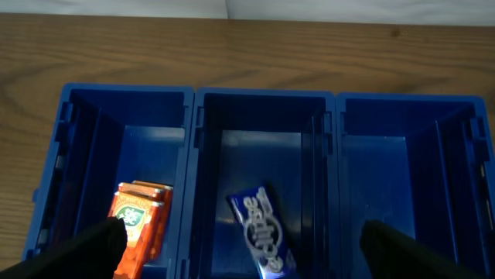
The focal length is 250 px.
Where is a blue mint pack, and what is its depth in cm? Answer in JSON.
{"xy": [257, 216], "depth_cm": 20.7}
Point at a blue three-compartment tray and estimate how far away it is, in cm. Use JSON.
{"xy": [361, 157], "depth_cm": 24.1}
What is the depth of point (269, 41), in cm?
28.2
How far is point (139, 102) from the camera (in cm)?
19.9
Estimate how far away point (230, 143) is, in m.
0.248
